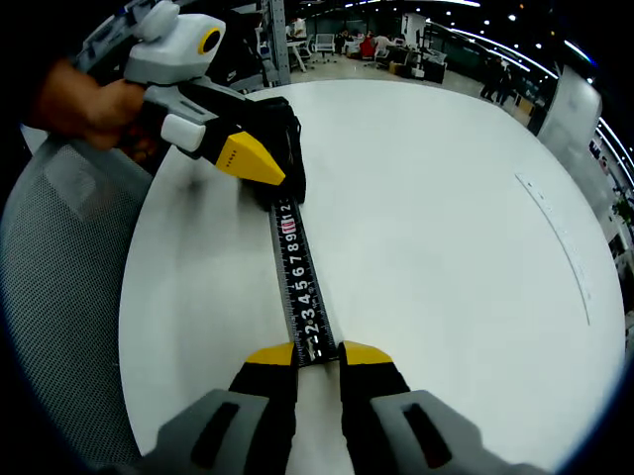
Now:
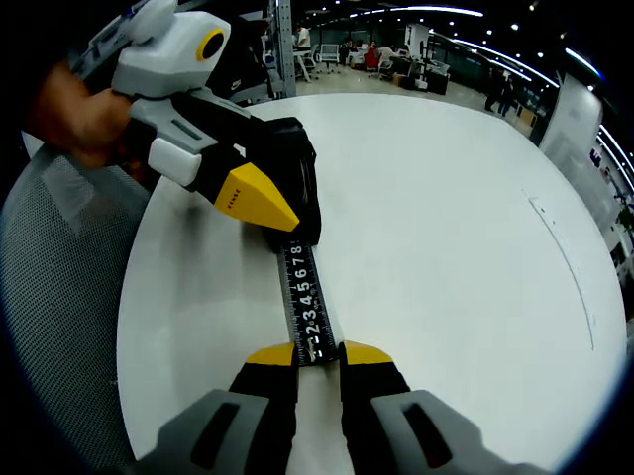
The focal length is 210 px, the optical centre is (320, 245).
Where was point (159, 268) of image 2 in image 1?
[163, 237]
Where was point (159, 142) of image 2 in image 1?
[171, 117]
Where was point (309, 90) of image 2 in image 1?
[304, 78]
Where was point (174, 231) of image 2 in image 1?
[177, 204]
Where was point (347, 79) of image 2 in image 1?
[343, 68]
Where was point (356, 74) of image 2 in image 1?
[352, 63]
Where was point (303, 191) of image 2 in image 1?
[289, 154]
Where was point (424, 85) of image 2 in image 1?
[421, 74]
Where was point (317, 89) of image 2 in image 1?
[312, 77]
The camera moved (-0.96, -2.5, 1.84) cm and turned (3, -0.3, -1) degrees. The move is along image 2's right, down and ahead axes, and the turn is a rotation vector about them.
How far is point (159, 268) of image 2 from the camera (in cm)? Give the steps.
In image 1: (163, 237)
Lens distortion: too large to triangulate
Depth by eye ≈ 16.1 cm
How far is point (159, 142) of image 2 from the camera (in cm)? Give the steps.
In image 1: (171, 117)
Lens distortion: too large to triangulate
Depth by eye ≈ 7.8 cm
